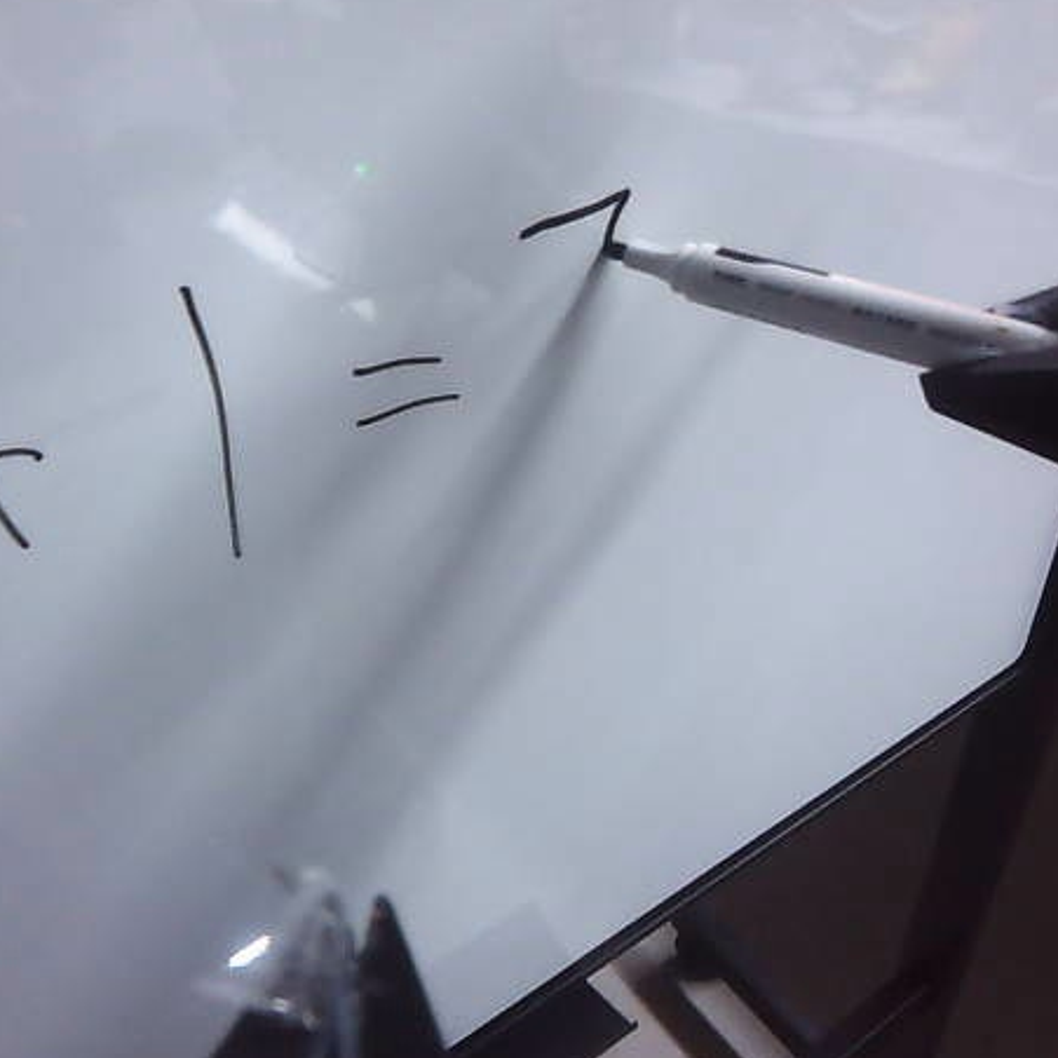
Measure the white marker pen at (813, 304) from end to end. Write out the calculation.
Physical size ≈ 10.2 cm
Edge pixels: (610, 255), (1007, 351)
Size in pixels = sqrt((1007 - 610)^2 + (351 - 255)^2) = 408 px
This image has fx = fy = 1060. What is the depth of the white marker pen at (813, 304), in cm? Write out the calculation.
Depth = focal length * physical size / size in pixels = 1060 * 10.2 / 408 = 26.5 cm
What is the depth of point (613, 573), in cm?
35.5
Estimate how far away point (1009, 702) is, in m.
0.64
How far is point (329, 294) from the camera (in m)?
0.25
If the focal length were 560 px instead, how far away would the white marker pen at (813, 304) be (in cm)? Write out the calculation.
Depth = focal length * physical size / size in pixels = 560 * 10.2 / 408 = 14.0 cm
